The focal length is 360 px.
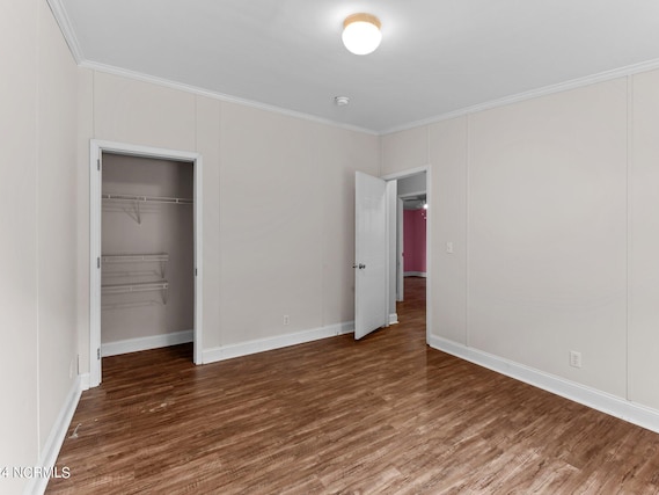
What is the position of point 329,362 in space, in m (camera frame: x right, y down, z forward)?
(0.00, 1.19, 3.70)

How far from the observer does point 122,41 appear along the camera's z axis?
8.64 feet

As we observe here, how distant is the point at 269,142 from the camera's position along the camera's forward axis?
401cm

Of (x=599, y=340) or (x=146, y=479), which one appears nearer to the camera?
(x=146, y=479)

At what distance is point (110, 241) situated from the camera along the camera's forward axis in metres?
3.96

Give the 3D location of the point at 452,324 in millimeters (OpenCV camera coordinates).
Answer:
(1386, 860, 3998)

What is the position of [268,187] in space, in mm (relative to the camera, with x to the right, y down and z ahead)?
(-683, -674, 4012)

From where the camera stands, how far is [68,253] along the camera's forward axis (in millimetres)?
2671

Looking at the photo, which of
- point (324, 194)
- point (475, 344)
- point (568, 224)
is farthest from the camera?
point (324, 194)

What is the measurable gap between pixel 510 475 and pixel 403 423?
2.39ft

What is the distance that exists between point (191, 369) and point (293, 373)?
1.01m

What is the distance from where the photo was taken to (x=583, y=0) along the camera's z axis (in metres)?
1.99

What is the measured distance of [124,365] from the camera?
3.61 meters

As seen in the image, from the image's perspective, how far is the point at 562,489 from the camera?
189cm

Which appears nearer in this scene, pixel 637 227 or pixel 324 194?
pixel 637 227

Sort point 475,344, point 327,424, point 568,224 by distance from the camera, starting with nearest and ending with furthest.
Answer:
point 327,424, point 568,224, point 475,344

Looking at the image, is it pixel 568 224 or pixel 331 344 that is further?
pixel 331 344

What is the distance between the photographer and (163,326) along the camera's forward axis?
4.25 meters

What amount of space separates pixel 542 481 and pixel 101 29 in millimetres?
3946

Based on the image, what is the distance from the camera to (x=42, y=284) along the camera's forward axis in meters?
2.00

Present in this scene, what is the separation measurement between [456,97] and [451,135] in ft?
1.70

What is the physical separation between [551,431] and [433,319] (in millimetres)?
1842

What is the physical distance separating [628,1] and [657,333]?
2202 mm
